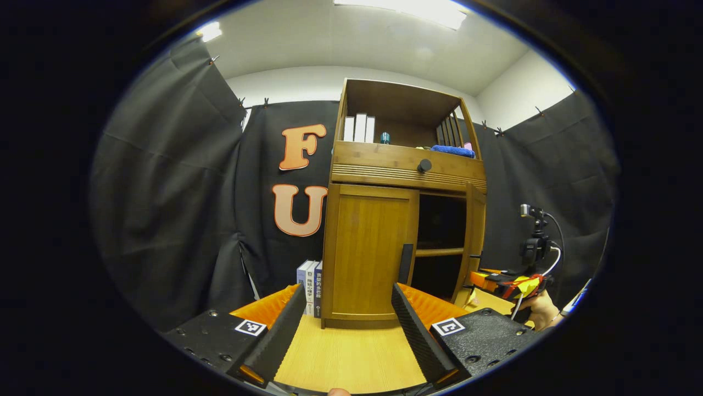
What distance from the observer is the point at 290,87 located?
1.51 m

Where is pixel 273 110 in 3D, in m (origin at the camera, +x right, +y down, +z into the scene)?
(-0.541, -0.724, 1.002)

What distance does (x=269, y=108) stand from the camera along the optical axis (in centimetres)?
100.6

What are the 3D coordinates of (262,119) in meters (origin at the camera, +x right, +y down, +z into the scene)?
(-0.612, -0.650, 0.991)

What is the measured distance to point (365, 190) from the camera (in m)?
0.51

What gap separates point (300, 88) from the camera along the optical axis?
4.967 ft

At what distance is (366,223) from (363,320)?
41.2cm

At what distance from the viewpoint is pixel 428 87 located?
1589mm

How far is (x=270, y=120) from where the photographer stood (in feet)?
3.26

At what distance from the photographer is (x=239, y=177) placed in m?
0.91

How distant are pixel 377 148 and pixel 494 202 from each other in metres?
1.07

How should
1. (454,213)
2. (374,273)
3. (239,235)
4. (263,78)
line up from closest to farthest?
(374,273) < (454,213) < (239,235) < (263,78)

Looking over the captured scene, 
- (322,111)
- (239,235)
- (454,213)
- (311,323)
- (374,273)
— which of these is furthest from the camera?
(322,111)

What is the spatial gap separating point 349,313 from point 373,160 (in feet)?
1.91

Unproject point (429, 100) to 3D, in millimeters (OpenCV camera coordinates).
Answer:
(408, -585, 698)

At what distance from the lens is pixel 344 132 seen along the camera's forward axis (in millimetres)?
635

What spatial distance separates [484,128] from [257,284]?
83.00 inches

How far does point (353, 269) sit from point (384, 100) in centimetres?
89.1

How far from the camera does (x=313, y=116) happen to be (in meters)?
0.99

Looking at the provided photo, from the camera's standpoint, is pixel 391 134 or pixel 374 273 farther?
pixel 391 134

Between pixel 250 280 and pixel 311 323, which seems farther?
pixel 250 280

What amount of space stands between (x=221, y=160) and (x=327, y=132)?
0.66 meters

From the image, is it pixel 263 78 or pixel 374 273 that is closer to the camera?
pixel 374 273
